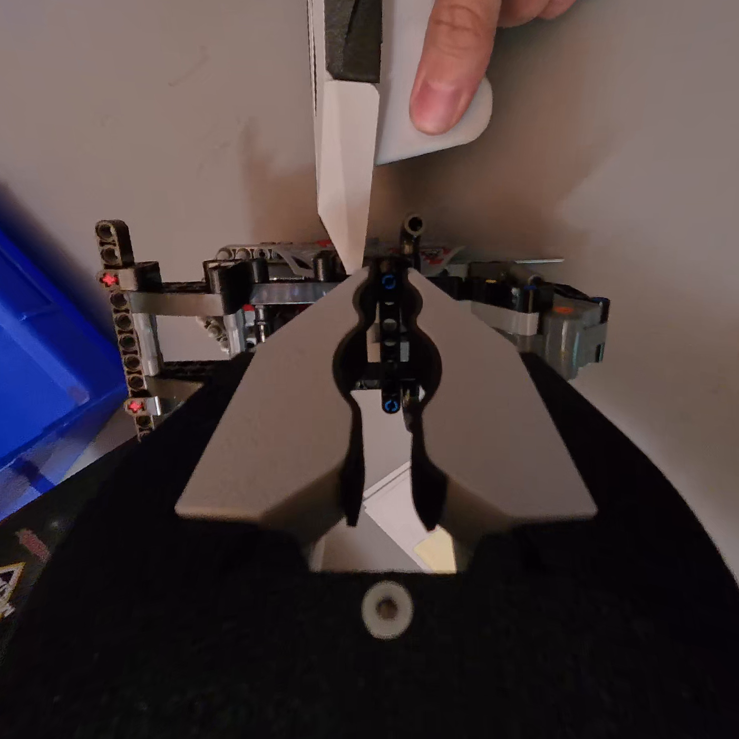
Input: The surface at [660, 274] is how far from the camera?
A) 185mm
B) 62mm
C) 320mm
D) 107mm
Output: A
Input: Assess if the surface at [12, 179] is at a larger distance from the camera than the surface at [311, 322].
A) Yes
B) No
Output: A
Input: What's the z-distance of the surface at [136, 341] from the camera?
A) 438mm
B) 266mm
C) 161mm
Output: C
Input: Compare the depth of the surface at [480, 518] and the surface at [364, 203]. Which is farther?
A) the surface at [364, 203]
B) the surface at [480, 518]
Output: A
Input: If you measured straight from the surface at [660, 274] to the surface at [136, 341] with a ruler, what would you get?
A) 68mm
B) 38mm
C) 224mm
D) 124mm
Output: C
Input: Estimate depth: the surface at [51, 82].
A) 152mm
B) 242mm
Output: B
